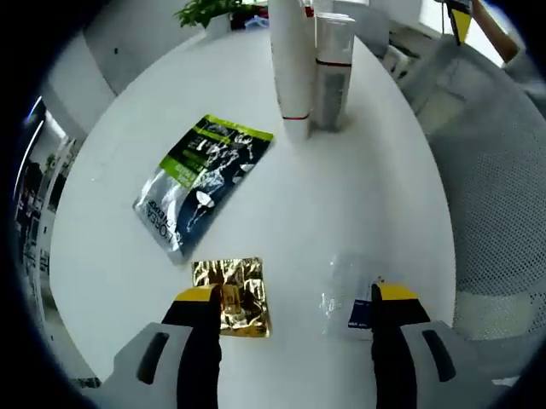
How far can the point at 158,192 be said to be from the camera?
0.167 meters

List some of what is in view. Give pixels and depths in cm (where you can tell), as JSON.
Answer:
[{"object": "green-and-silver pouch", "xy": [198, 181], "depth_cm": 16.6}, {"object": "white desk", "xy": [375, 179], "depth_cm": 15.4}, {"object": "gold sachet", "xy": [231, 296], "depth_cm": 12.5}, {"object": "white tube", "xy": [289, 64], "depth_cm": 9.5}, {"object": "clear bottle", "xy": [332, 72]}, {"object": "clear sachet", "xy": [351, 298]}]

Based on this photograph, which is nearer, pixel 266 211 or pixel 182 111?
pixel 266 211

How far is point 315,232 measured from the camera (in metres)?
0.140

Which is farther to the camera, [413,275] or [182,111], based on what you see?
[182,111]

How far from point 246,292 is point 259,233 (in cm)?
4.8

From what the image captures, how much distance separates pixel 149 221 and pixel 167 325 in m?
0.145

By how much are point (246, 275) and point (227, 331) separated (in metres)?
0.051

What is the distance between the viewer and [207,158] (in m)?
0.175

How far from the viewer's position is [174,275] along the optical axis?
133 millimetres

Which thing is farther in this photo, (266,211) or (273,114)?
(273,114)

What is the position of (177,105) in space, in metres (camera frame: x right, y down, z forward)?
(-0.203, -0.190, 0.239)

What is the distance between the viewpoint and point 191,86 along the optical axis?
264mm

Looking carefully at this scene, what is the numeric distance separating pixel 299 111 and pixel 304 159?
1.84 inches

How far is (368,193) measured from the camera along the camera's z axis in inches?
5.86

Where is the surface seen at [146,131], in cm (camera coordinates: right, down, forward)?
(-25.8, -14.1, 22.4)

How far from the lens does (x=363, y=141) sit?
17.1 centimetres

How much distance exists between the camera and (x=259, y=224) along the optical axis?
0.146m
